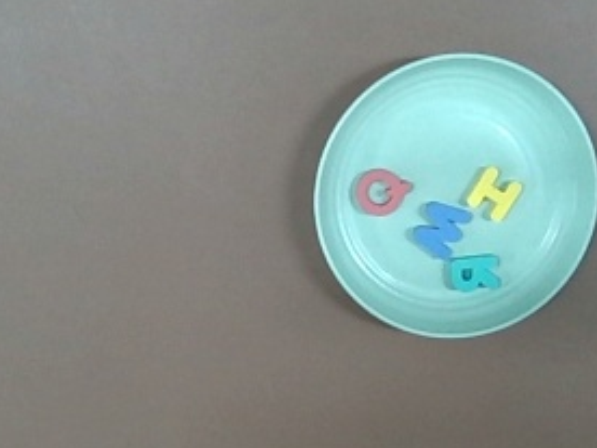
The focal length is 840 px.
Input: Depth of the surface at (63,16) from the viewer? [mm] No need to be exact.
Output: about 575mm
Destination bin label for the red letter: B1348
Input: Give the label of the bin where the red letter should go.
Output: The red letter should go in the bin labelled B1348.
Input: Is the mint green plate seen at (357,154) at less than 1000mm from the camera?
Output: yes
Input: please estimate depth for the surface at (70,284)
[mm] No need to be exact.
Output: about 609mm
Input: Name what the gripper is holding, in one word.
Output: Nothing
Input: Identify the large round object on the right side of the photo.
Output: It is a mint green plate.
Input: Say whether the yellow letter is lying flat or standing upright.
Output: The yellow letter is lying flat.
